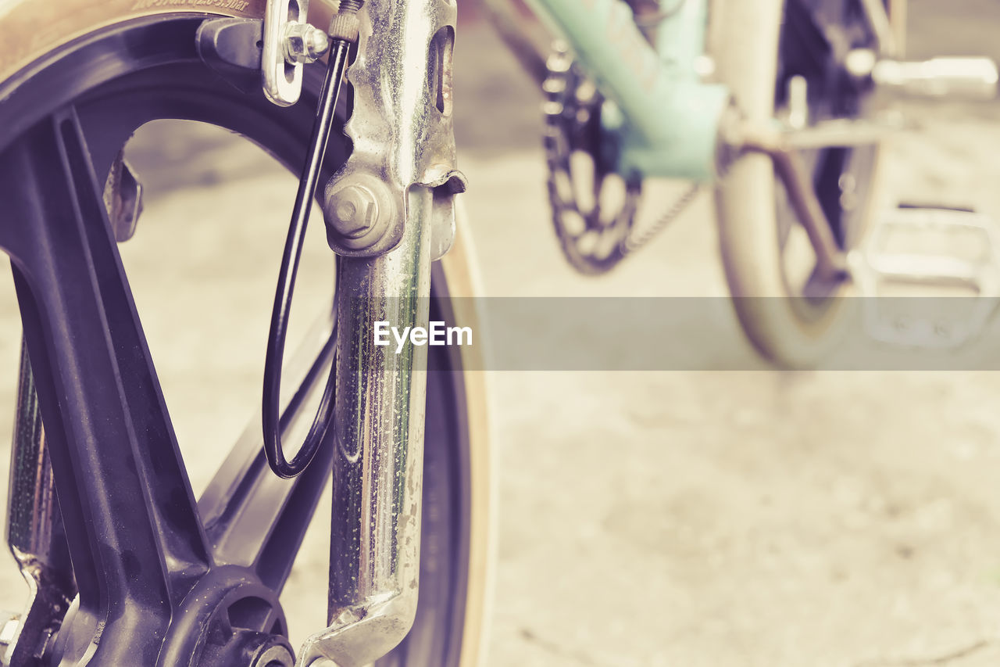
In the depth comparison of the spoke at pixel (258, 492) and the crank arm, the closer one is the spoke.
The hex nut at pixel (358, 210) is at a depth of 0.475 metres.
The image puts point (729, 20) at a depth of 0.895 metres.
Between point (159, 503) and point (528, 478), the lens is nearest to point (159, 503).
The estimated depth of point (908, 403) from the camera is 0.998 metres.
